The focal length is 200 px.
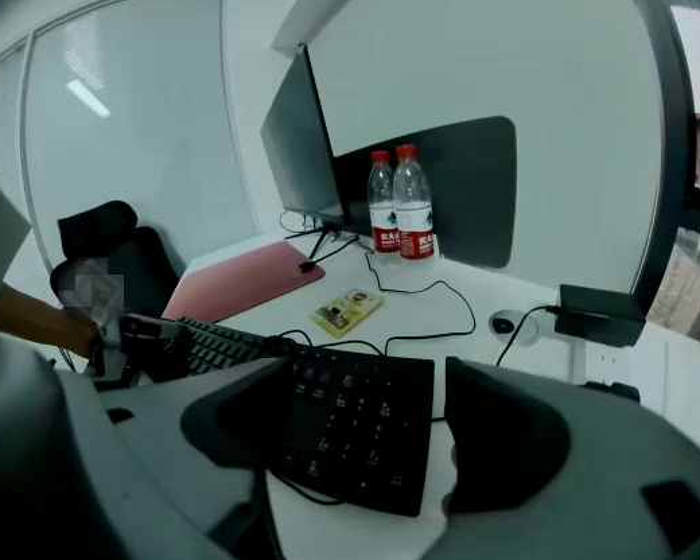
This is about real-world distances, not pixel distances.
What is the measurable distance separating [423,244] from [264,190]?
911 mm

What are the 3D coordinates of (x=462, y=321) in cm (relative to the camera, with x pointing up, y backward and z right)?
(-5.5, -23.6, 14.2)

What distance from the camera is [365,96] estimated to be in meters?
0.45

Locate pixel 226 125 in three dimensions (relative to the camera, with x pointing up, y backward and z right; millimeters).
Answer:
(713, -736, -610)

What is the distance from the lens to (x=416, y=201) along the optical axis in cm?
29.1

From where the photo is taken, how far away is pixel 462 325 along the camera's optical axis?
22.9 cm

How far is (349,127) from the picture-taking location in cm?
56.0

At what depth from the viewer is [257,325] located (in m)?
0.32

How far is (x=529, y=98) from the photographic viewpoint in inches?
6.65

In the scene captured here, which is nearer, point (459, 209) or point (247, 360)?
point (247, 360)

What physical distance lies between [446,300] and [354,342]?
0.14 metres

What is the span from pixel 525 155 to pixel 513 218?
9.2cm

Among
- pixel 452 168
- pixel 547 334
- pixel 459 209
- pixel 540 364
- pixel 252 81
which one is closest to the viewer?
pixel 540 364

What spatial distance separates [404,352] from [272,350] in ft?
0.49

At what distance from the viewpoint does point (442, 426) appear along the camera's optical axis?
13.8cm

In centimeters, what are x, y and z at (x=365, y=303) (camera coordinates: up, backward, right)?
(-3.6, -31.0, 2.3)

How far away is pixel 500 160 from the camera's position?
0.20 meters

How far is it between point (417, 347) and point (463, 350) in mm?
51

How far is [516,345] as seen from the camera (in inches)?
7.00

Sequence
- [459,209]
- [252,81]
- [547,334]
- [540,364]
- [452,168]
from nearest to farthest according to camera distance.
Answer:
[540,364] < [547,334] < [452,168] < [459,209] < [252,81]

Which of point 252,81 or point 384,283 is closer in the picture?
point 384,283

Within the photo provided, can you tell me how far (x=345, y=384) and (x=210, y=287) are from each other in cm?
48.9

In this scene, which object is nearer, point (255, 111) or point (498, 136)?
point (498, 136)
